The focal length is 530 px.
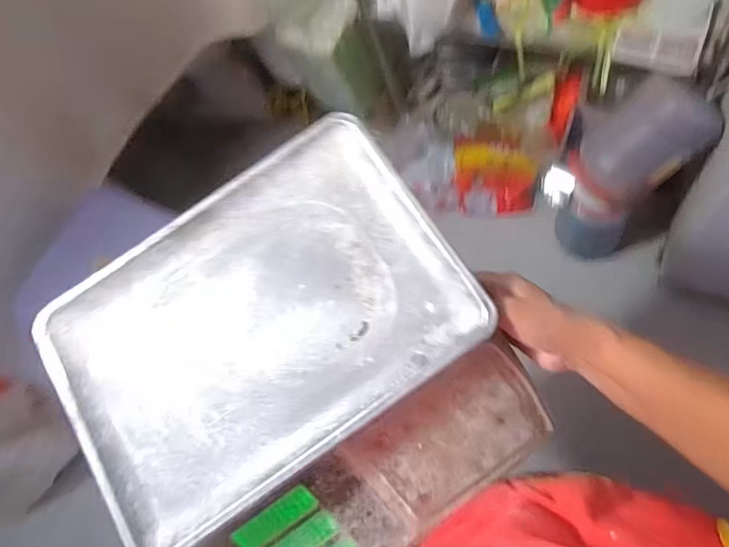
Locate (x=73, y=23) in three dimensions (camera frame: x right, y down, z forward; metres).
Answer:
(-0.563, -0.496, 1.090)

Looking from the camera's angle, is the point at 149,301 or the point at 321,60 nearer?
the point at 149,301

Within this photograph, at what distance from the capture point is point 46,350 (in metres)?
0.499

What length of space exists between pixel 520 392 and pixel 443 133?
0.999 metres

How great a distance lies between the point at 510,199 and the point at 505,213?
48mm

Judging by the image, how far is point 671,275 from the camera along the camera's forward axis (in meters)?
1.204

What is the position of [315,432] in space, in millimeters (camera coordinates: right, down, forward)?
(-35, 125, 438)

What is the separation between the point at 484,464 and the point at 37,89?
119.2 centimetres

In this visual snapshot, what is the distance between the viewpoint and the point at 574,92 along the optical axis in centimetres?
119.6

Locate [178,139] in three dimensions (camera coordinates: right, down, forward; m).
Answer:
(-0.521, -0.391, 1.580)

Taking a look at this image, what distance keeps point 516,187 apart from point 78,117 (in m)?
1.041

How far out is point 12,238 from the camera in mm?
1551

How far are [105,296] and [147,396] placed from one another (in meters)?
0.099

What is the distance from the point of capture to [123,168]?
4.899 ft

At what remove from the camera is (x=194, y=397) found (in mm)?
476

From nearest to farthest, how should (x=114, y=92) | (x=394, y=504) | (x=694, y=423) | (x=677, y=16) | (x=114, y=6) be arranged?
1. (x=694, y=423)
2. (x=394, y=504)
3. (x=677, y=16)
4. (x=114, y=6)
5. (x=114, y=92)

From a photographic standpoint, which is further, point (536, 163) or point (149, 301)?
point (536, 163)

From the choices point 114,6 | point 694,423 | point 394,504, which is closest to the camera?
point 694,423

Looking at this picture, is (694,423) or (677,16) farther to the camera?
(677,16)

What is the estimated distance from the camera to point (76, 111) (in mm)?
1230

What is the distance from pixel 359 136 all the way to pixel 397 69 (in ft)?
3.372

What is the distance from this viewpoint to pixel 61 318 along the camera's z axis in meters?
0.504

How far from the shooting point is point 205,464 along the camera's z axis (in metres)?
0.456
